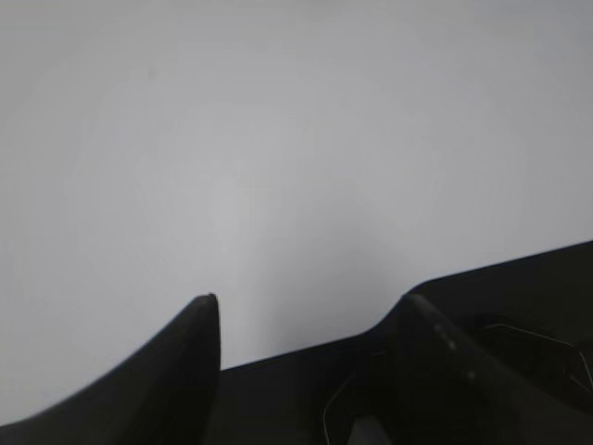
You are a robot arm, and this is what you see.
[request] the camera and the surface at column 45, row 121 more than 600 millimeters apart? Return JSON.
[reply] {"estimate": false}
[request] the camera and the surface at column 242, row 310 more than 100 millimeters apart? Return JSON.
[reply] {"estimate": true}
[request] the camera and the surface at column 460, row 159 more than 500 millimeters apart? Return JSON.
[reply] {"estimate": false}
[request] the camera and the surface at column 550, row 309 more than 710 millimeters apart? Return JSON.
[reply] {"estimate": false}
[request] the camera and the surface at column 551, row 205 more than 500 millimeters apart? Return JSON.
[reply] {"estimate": false}
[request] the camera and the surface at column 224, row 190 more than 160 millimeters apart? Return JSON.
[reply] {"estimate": true}
